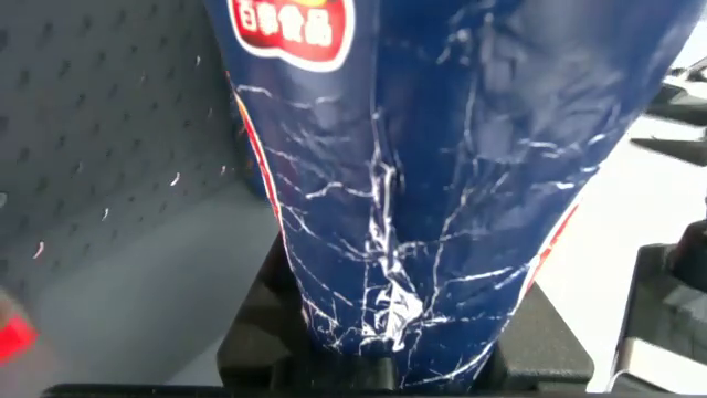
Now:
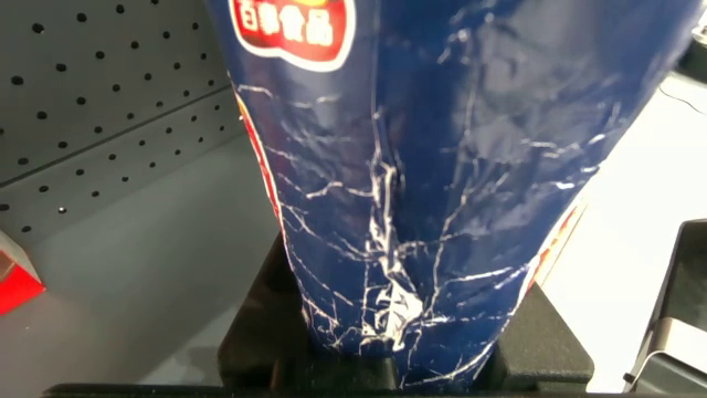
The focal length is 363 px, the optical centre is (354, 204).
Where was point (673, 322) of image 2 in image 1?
[634, 343]
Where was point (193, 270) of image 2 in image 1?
[179, 312]
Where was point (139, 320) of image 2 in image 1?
[128, 360]
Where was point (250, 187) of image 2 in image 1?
[232, 233]
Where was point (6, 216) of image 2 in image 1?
[7, 270]
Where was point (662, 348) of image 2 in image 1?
[626, 368]
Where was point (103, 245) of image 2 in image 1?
[95, 293]
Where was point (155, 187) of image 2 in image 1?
[144, 237]
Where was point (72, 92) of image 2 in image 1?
[72, 157]
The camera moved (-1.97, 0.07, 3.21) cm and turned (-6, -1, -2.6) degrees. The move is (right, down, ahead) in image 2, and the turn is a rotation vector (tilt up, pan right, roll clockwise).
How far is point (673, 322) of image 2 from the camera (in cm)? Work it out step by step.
In image 1: (634, 343)
Lens distortion: small
Corrected for the turn = (634, 343) rotated by (6, 1, 2.6) degrees = (628, 315)
Shift in x = 628 − 673 = -45 px
Pixels from centre = 628 − 354 = 274 px
Depth = (focal length × move right − pixels from centre × move ahead) ÷ shift = (363 × (-1.97) − 274 × 3.21) ÷ (-45) = (-715.11 − 879.54) ÷ (-45) = -1594.65 ÷ (-45) = 35.4 cm
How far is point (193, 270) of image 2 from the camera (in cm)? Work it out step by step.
In image 1: (179, 312)
Lens distortion: small
Corrected for the turn = (179, 312) rotated by (6, 1, 2.6) degrees = (187, 263)
Shift in y = 263 − 270 = -7 px, too small to triangulate
Depth by eye ≈ 25.3 cm
